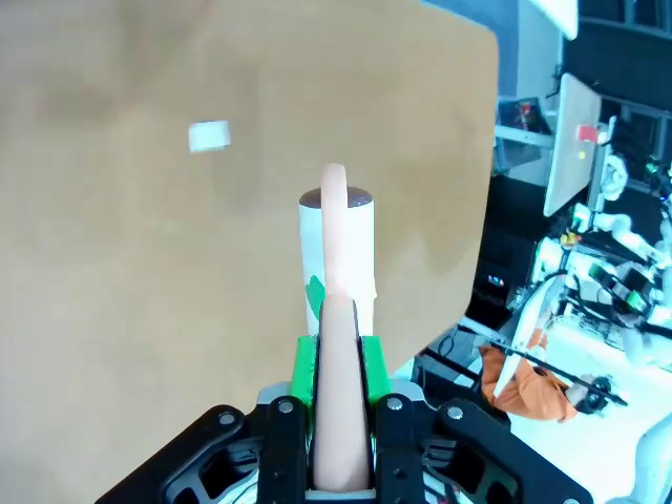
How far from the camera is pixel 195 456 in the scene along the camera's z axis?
0.271ft

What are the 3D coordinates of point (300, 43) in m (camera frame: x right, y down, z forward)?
(-0.032, -0.196, 0.310)

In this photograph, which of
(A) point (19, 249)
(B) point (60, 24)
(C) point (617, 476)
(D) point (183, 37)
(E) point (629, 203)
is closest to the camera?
(B) point (60, 24)

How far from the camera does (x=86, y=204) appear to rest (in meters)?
0.229

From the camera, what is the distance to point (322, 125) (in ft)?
1.182

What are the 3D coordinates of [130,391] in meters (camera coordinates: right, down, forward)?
(-0.186, 0.121, 0.298)

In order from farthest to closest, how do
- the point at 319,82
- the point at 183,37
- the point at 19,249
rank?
1. the point at 319,82
2. the point at 183,37
3. the point at 19,249

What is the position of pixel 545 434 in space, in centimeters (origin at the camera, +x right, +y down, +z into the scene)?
(172.4, 144.5, 256.2)

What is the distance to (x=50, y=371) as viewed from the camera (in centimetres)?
23.7

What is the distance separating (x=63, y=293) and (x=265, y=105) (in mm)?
226

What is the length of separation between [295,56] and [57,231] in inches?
9.73

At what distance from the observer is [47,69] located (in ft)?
0.577

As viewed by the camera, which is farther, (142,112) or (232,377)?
(232,377)

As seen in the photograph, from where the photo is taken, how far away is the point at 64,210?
0.718ft

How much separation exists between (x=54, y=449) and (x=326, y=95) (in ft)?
1.412

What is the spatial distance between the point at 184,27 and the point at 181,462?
0.281 metres

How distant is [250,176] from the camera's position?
12.71 inches

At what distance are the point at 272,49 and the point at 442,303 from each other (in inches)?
21.62

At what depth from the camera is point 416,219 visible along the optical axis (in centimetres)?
53.4

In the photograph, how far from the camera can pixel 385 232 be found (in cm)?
49.2

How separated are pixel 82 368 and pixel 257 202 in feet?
0.703

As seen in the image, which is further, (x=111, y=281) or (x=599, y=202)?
(x=599, y=202)

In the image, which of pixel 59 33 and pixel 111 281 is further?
pixel 111 281
